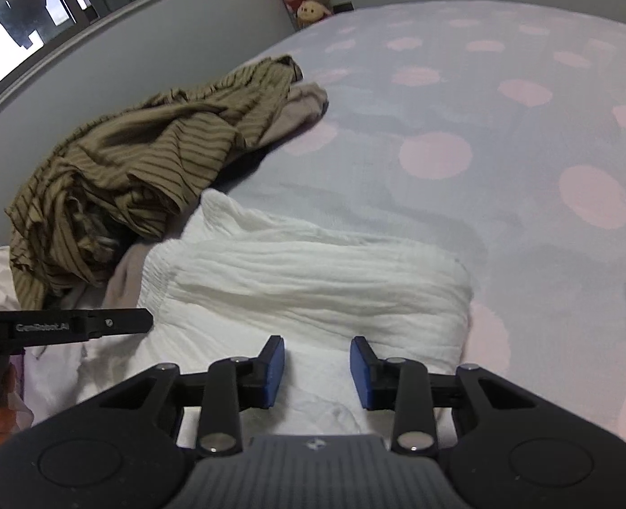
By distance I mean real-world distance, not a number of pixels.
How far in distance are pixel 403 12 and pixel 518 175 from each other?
77.0 centimetres

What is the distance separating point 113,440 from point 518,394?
0.09 metres

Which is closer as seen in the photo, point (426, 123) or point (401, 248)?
point (401, 248)

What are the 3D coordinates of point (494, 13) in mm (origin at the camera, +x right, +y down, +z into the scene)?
(427, -579, 563)

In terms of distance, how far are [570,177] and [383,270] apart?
0.21 meters

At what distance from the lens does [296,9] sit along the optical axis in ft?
5.22

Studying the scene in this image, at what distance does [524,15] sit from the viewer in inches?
20.62

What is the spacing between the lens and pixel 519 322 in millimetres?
162

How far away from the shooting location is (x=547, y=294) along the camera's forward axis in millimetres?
167

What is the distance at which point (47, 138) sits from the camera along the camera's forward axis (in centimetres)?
97.0

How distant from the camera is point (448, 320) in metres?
0.14

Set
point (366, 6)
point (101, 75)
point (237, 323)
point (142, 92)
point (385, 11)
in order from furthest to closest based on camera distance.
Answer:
point (366, 6) > point (142, 92) > point (101, 75) > point (385, 11) > point (237, 323)

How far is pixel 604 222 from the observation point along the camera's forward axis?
0.585ft

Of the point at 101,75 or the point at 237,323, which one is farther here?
the point at 101,75

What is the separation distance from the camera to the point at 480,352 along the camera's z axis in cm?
16.0

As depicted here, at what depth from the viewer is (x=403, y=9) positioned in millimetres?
759

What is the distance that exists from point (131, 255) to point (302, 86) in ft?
0.96

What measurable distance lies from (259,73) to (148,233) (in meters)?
0.32

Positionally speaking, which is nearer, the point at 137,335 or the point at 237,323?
the point at 237,323

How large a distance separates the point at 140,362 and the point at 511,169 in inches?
12.16

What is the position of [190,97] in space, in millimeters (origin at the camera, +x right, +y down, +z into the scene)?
(-180, -231, 437)

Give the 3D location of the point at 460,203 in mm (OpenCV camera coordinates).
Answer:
(111, -39, 237)

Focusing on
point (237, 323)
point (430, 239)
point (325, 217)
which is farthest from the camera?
point (325, 217)
